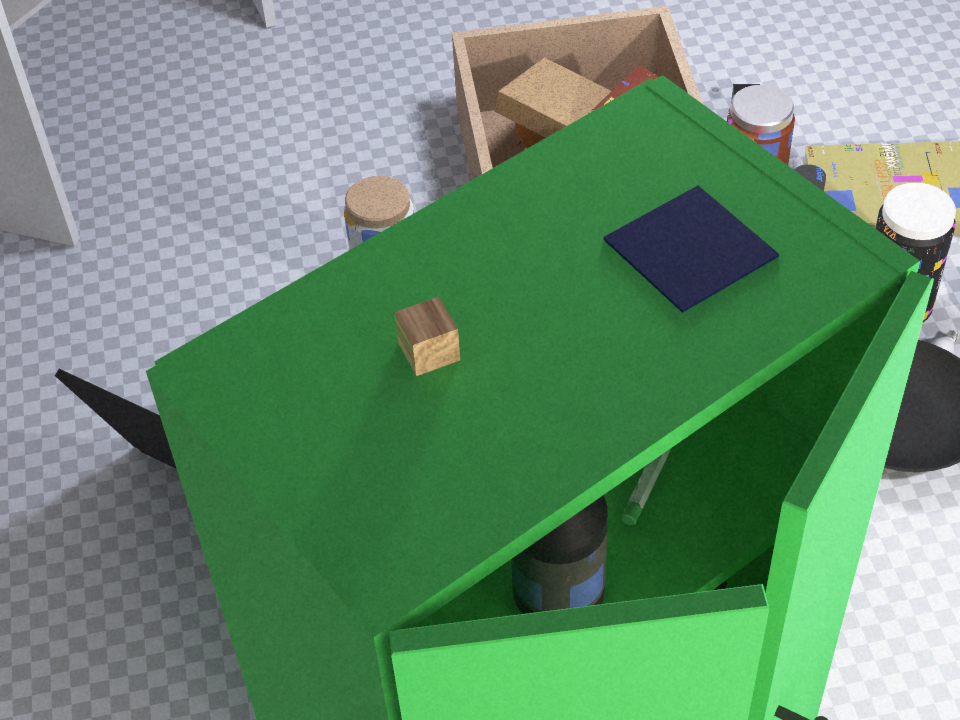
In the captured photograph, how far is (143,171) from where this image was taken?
1.89m

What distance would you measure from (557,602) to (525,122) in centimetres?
91.6

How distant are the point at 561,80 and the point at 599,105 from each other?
8.3cm

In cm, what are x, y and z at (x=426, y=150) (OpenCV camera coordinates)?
(-6.5, -25.4, 189.5)

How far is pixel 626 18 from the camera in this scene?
1.85m

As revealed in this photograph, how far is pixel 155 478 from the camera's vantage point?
1594 millimetres

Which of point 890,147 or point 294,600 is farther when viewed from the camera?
point 890,147

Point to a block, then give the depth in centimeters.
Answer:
(427, 336), 85.6 centimeters

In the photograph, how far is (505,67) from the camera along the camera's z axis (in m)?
1.89

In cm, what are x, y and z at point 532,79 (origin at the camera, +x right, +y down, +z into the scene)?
(6.1, -32.4, 180.5)

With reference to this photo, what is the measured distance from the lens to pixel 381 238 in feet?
3.10

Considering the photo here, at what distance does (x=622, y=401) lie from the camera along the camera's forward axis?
0.85 metres

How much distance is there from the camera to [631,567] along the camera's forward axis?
1020 mm

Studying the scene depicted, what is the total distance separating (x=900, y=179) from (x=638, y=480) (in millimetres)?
877

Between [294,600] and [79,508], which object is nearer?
[294,600]

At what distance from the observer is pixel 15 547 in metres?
1.55

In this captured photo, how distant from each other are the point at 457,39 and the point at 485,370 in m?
1.04

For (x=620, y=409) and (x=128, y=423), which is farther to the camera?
(x=128, y=423)
